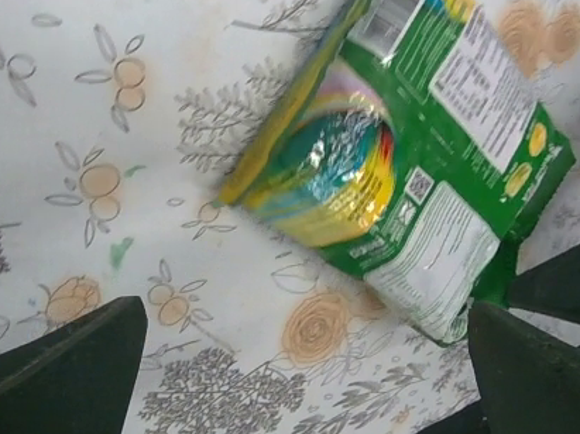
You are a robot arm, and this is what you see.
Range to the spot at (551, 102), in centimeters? I'd estimate 31.1 cm.
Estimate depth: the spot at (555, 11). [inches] 11.3 in from the camera.
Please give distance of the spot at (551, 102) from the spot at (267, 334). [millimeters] 207 mm
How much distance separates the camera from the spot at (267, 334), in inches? Close to 9.9 in.
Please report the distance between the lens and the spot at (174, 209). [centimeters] About 20.5 cm from the camera.
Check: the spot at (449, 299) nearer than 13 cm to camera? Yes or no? No.
